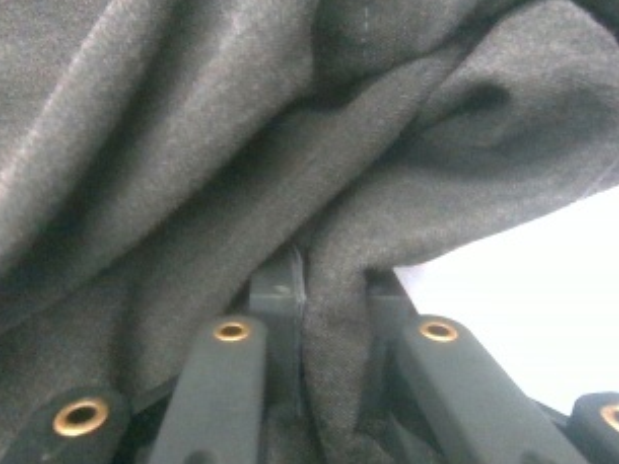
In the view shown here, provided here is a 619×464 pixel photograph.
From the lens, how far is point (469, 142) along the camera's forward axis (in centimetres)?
10.3

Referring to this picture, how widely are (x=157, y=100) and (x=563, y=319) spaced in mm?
183

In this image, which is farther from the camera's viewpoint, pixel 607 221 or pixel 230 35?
pixel 607 221

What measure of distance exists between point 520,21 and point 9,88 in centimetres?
12.3

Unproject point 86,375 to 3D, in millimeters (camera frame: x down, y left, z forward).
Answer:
(37, 57, 107)

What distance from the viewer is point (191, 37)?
0.09 m

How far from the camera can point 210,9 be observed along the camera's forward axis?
0.09m

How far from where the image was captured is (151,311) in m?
0.11

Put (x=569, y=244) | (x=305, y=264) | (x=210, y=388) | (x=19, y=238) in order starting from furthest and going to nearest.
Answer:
(x=569, y=244), (x=305, y=264), (x=19, y=238), (x=210, y=388)

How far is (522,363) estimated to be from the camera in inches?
7.42

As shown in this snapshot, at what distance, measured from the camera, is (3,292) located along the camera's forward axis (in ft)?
0.29

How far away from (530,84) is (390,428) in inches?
2.84

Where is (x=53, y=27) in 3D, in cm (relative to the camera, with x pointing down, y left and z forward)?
(-6.0, 7.5, 12.1)

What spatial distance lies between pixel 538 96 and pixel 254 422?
0.270 feet

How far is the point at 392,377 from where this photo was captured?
0.08 m

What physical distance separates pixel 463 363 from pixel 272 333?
3.4 centimetres

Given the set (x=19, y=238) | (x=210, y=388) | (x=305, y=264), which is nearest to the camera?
(x=210, y=388)

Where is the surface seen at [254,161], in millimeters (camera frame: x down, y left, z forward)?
(-19, 15, 116)

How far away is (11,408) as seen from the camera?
100 millimetres

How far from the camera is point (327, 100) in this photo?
11.2cm

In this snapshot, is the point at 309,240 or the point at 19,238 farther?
the point at 309,240

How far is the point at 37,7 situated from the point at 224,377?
0.396 ft

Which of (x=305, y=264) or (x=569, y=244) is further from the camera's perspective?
(x=569, y=244)
